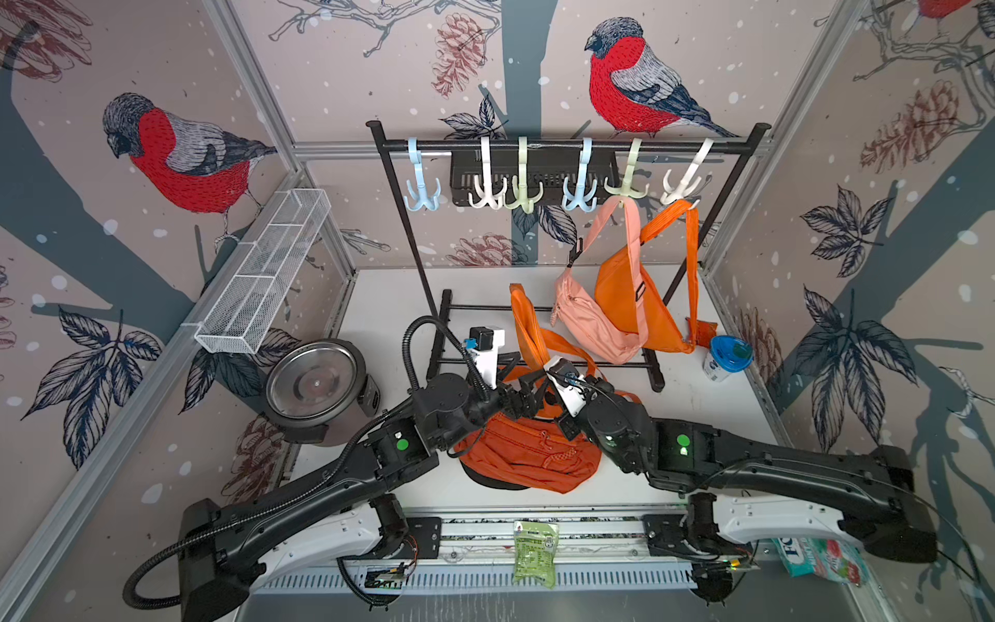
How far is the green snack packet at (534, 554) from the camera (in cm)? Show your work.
Edges: (513, 554), (555, 555)
True size ≈ 8.0 cm
Apparent size = √((555 - 513)² + (555 - 554)²) = 42 px
Focal length ≈ 380 px
Depth = focal length · true size / apparent size = 380 · 8.0 / 42 = 72.4 cm
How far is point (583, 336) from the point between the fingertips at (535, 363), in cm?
32.4
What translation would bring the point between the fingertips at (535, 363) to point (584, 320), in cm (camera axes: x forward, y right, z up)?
28.7, 14.3, 5.7
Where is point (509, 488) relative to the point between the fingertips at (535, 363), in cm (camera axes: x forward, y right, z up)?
14.7, -4.5, -29.1
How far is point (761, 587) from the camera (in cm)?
69.8
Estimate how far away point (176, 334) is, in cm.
62.6
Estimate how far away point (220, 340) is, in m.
0.684
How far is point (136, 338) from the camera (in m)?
0.579
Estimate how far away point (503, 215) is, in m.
1.135
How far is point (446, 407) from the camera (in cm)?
47.7
